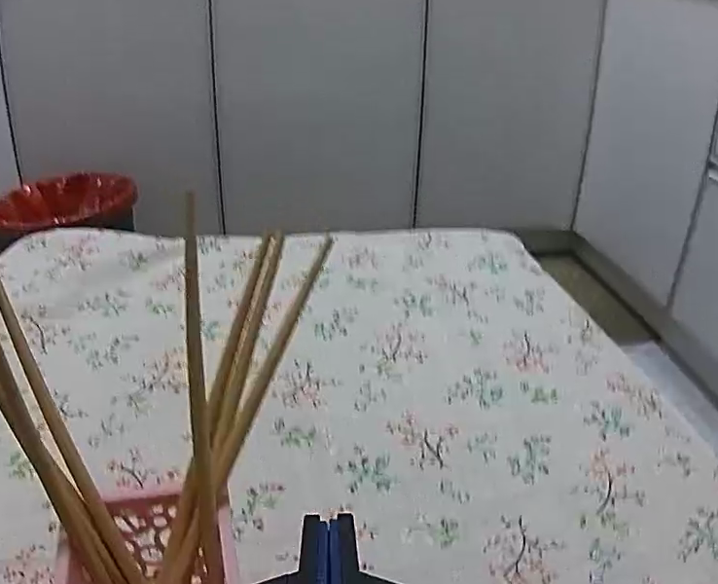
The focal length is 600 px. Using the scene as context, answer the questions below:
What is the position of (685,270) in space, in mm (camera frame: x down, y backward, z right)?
(-60, -990, 599)

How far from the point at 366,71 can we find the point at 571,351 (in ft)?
2.509

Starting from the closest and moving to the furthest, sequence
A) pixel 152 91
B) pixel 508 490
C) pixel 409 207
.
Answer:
pixel 508 490, pixel 152 91, pixel 409 207

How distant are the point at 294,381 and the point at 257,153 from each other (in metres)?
0.754

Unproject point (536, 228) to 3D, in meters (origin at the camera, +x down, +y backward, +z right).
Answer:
(-0.156, -1.353, 0.411)

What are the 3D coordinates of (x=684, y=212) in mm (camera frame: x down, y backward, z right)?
(-164, -977, 591)

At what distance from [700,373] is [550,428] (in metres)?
0.746

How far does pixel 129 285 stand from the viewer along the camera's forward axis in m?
0.575

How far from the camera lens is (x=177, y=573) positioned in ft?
0.741

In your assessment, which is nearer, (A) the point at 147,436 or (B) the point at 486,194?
(A) the point at 147,436

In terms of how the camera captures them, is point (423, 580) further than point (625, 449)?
No

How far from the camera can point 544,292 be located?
601mm

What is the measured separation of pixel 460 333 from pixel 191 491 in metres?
0.341

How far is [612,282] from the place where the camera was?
127.2 centimetres

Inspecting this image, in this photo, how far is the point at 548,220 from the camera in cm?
134.7

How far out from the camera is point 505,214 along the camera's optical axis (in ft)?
4.318

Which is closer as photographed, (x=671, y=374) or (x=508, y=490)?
(x=508, y=490)

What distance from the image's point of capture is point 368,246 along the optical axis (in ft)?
2.184

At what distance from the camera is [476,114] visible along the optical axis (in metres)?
1.181

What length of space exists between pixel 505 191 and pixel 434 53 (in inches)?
13.84

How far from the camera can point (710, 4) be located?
2.674 feet

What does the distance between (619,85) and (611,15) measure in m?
0.159

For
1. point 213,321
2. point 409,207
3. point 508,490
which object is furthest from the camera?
point 409,207
